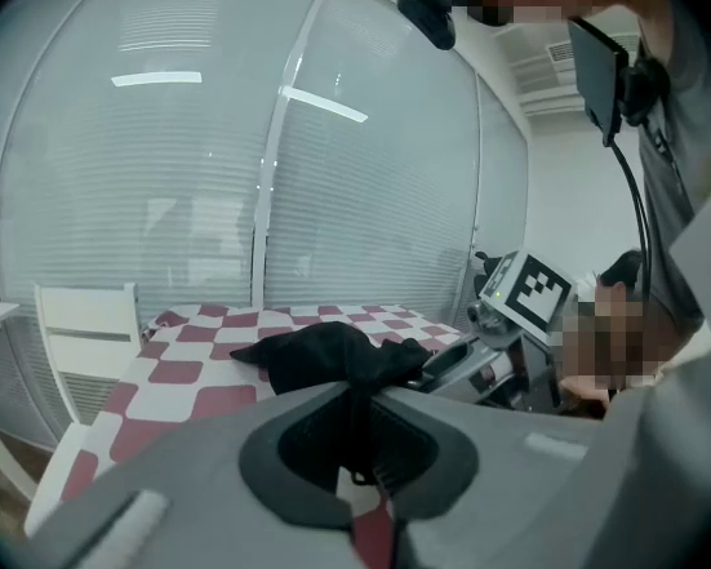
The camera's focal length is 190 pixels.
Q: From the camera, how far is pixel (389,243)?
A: 73 cm from the camera.
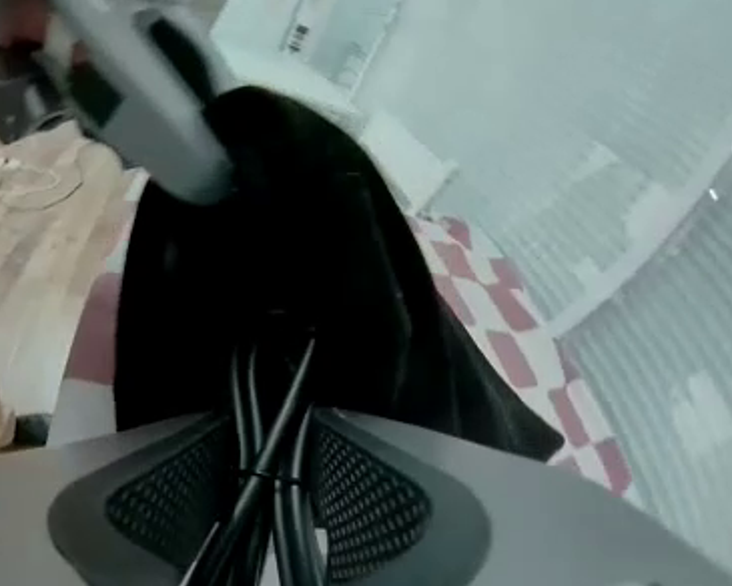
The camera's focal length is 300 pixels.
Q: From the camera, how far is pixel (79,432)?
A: 10 cm from the camera.
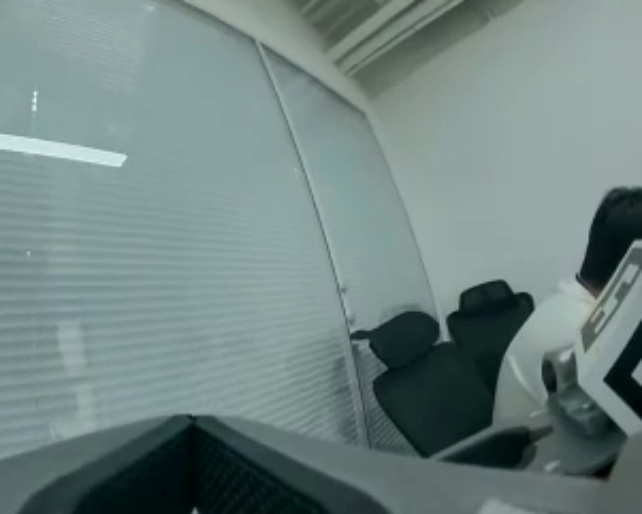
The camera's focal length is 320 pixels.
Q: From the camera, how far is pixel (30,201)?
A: 37 cm from the camera.
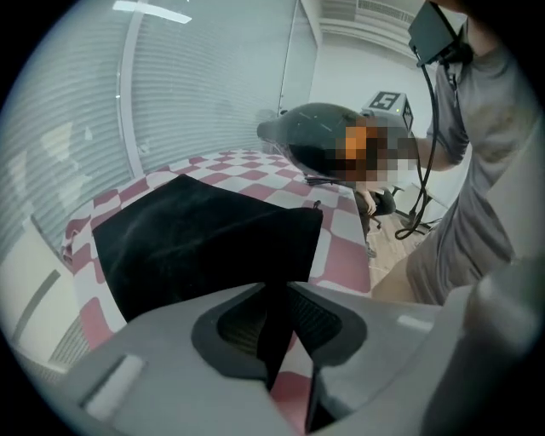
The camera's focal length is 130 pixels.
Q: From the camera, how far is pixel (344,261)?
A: 15 cm from the camera.
